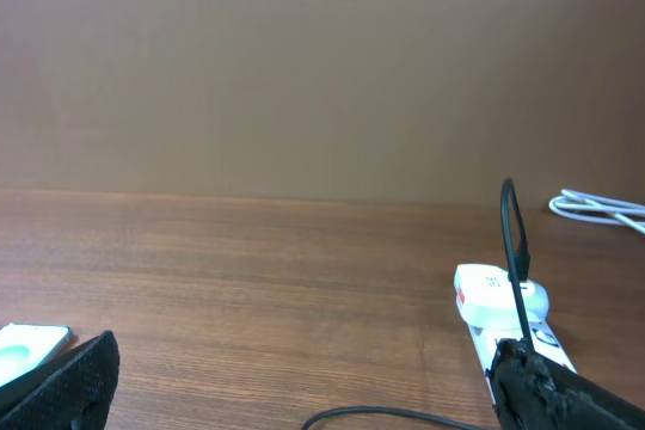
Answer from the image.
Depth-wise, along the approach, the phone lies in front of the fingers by 18.4 cm.
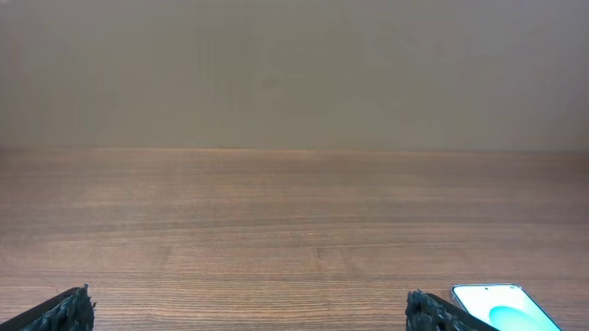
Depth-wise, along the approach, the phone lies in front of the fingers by 16.0 cm.
